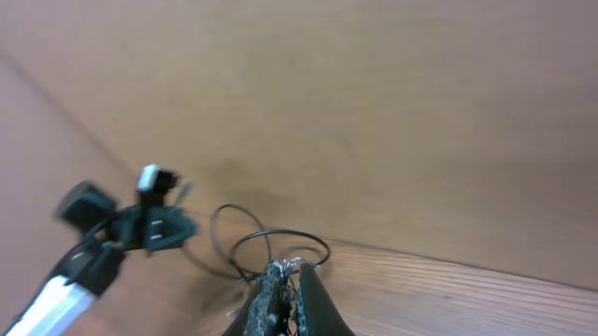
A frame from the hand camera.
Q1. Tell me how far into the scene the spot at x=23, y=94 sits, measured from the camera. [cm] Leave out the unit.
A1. 77.7

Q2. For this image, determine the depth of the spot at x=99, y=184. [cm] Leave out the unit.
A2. 94.6

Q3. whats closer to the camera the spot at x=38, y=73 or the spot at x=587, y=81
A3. spot at x=587, y=81

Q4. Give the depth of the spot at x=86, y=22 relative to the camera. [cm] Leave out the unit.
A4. 47.7

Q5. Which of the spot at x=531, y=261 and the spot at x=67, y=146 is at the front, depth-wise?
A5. spot at x=531, y=261

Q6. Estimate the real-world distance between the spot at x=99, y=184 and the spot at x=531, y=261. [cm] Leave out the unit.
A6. 109.0

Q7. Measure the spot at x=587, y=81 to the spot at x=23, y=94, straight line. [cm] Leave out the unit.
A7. 108.6

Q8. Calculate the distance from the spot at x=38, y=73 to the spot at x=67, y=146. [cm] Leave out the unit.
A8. 21.7

